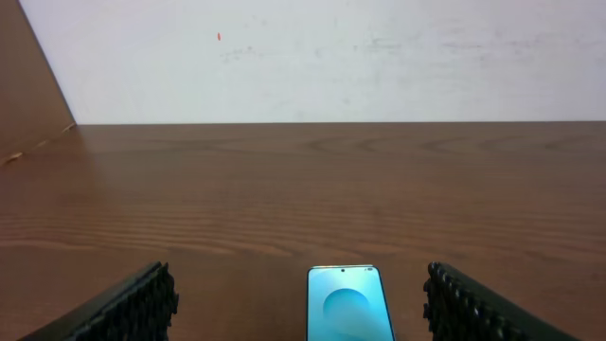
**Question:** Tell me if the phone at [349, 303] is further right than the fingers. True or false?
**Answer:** True

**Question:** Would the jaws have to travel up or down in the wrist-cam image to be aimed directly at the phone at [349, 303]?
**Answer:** down

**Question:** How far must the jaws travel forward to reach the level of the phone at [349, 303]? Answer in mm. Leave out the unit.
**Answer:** 116

